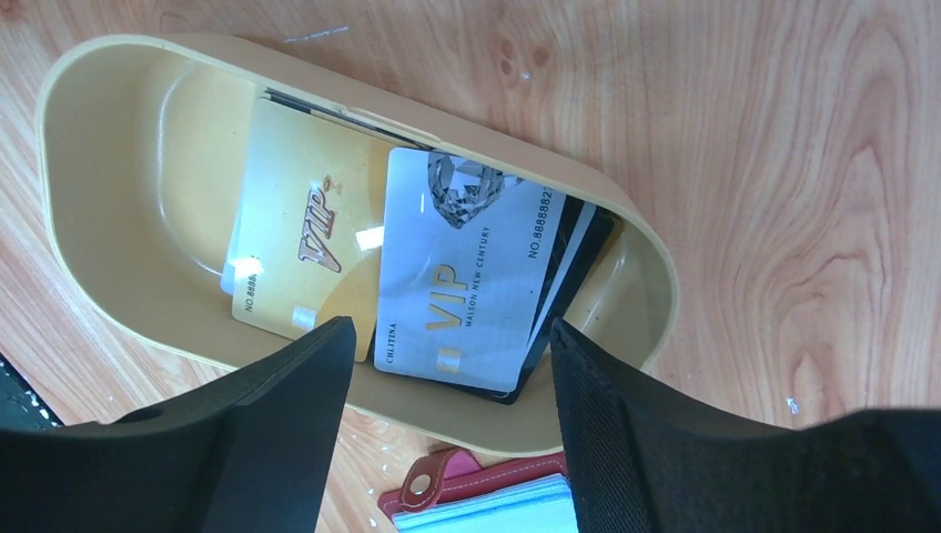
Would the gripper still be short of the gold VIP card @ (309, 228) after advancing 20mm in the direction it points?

Yes.

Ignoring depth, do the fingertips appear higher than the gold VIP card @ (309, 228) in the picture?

No.

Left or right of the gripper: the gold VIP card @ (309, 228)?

Easy: left.

